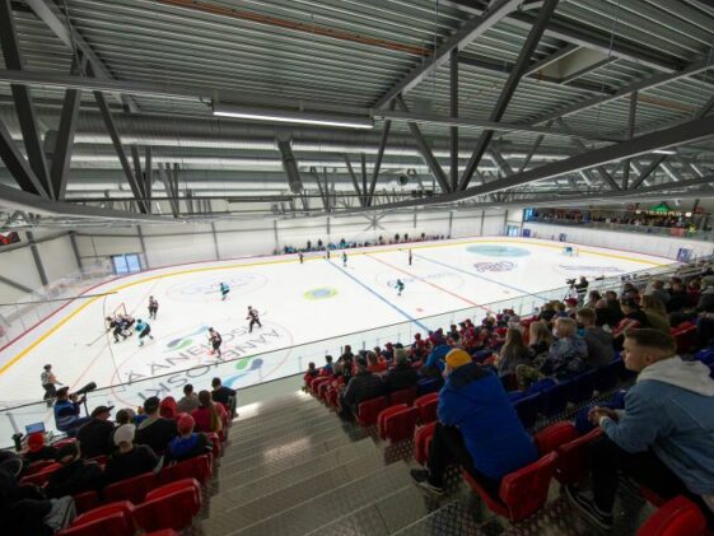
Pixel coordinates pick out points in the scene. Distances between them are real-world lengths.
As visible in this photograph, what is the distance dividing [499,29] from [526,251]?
2606cm

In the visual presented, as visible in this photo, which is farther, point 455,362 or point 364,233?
point 364,233

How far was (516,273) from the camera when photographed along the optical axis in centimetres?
1982

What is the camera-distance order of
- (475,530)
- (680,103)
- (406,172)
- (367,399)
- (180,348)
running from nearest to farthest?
1. (475,530)
2. (367,399)
3. (680,103)
4. (180,348)
5. (406,172)

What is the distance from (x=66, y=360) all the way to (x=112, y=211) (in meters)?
7.83

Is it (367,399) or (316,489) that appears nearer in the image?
(316,489)

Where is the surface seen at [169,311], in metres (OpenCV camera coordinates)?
(-8.55, 2.02, 15.14)

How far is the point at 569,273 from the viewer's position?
63.9 feet

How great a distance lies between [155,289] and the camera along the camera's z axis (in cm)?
1856

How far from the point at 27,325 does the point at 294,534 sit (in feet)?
50.6

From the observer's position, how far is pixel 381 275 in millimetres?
19927

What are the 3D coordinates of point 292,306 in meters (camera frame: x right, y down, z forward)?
(-2.95, 1.79, 15.03)

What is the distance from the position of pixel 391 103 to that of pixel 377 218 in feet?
77.5

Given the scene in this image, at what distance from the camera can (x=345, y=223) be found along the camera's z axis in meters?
29.5

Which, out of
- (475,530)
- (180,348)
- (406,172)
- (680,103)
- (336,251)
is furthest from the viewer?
(336,251)

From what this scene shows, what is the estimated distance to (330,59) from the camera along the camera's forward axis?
4170 mm

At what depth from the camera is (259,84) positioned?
4667 mm

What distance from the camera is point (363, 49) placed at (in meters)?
3.95

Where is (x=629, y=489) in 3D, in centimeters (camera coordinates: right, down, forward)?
(177, 144, 203)

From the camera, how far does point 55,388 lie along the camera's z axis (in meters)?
8.39

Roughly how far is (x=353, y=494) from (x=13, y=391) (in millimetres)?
11747

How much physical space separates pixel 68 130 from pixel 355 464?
15.1ft

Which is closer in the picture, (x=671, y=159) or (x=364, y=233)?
(x=671, y=159)
